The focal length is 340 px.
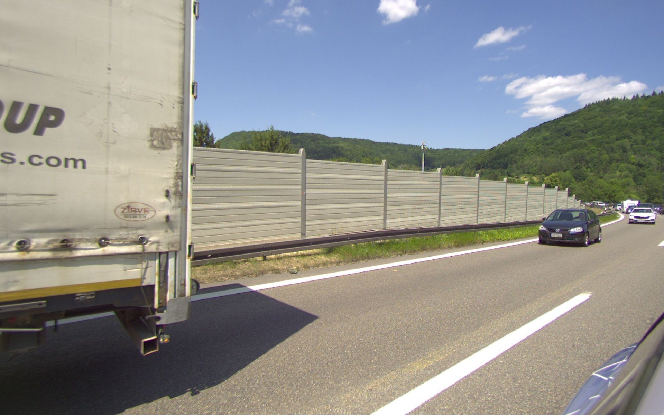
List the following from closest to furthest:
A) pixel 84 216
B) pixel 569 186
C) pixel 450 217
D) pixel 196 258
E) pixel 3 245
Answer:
pixel 3 245 < pixel 84 216 < pixel 196 258 < pixel 450 217 < pixel 569 186

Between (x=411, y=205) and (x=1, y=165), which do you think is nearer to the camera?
(x=1, y=165)

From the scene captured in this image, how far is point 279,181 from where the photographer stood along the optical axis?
10472mm

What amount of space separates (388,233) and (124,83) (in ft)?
30.5

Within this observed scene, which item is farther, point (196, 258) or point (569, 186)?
point (569, 186)

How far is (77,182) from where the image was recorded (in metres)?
2.16

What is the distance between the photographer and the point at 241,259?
7794 millimetres

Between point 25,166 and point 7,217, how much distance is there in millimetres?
294

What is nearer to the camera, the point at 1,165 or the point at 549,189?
the point at 1,165

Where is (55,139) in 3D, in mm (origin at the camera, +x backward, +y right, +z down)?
(-2094, -1662, -373)

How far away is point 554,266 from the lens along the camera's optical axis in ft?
28.5

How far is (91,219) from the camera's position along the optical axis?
2.21m

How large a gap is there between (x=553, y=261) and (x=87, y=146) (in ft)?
34.6

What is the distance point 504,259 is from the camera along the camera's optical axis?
959 centimetres

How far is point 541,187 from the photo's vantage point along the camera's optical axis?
26.0m

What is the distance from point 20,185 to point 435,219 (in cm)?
1559

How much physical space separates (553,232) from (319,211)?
926cm

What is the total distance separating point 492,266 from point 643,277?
2.83 metres

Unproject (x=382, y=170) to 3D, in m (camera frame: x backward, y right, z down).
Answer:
(-13.42, 2.15, -1.24)

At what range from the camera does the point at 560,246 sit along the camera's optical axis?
42.3 feet

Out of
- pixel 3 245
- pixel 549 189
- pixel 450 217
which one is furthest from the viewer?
pixel 549 189

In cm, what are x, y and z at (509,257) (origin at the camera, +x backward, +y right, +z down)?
(-998, 528, 150)

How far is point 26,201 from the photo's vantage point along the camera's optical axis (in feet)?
6.56
